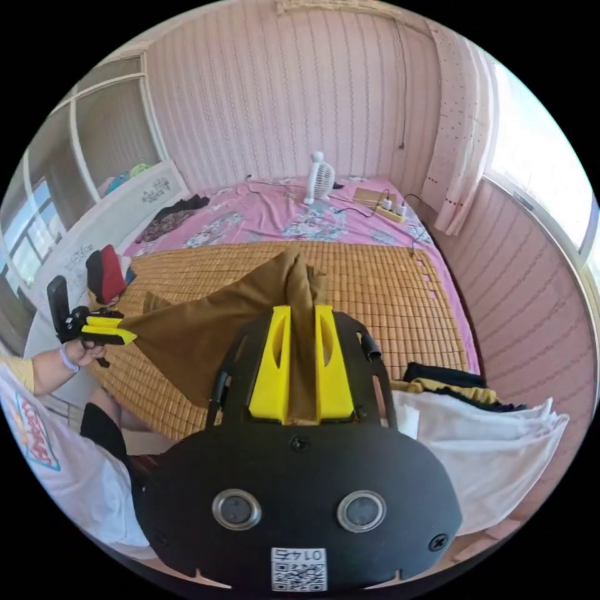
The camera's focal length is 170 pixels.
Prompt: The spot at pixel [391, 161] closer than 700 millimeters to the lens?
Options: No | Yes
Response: No

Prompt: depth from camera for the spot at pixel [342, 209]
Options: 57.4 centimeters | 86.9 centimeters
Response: 86.9 centimeters

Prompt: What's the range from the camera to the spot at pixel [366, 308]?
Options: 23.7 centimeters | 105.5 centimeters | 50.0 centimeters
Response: 50.0 centimeters

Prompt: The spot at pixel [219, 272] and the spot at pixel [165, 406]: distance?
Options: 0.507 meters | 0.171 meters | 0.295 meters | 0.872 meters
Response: 0.507 meters

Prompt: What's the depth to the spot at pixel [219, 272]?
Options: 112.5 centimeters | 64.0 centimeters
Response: 64.0 centimeters

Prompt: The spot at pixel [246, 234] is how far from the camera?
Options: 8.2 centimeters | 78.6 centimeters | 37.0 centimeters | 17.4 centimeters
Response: 78.6 centimeters

